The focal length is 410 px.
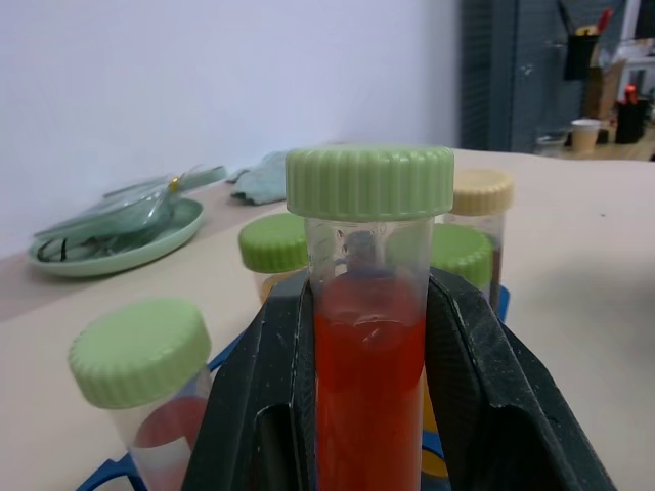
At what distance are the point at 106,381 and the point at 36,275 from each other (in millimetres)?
431

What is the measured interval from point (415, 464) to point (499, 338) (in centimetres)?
4.8

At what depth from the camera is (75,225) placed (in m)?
0.427

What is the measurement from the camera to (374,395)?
0.084 metres

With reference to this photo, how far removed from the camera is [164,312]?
11.6cm

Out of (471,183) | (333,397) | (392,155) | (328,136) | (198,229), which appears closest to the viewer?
(392,155)

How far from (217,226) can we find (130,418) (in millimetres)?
424

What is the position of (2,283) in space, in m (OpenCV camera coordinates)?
(-0.348, 0.039, 0.427)

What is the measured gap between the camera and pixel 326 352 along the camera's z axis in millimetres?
86

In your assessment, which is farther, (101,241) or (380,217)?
(101,241)

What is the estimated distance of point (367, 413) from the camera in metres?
0.086

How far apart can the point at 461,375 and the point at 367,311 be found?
2.1cm

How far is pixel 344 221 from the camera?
0.072 meters

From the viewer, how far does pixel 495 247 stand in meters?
0.189

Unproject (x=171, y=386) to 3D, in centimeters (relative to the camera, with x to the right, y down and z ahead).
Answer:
(-4.1, 3.6, 10.4)

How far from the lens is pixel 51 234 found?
1.430ft

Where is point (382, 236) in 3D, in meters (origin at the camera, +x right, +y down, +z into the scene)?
(0.010, -0.002, 0.073)

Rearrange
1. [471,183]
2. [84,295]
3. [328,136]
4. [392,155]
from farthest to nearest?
[328,136], [84,295], [471,183], [392,155]

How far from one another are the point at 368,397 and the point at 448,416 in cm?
1.8

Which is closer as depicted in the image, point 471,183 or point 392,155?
point 392,155

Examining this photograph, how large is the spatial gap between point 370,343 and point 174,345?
0.054 m

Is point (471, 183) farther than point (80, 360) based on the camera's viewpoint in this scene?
Yes

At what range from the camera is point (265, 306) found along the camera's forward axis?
0.078 metres
